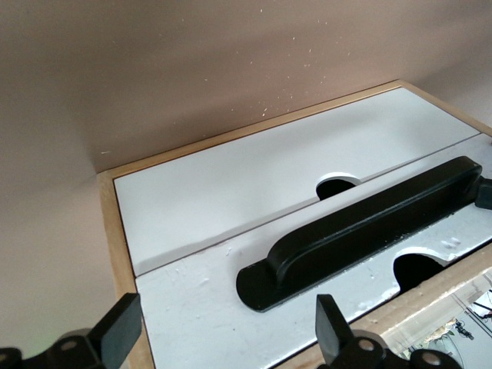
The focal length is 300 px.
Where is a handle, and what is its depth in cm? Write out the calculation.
Location: (369, 231)
Endpoints: (347, 207), (372, 254)
Span in pixels = √((372 − 347)² + (254 − 207)²) = 53 px
True span ≈ 3.8 cm
Distance = focal length × true span ÷ span in pixels = 300 × 3.8 ÷ 53 = 21.5 cm
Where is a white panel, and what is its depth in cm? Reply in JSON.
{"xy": [201, 308], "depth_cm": 17.7}
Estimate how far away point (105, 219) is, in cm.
22.5
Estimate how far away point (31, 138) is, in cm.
21.3
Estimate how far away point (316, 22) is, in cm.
26.0
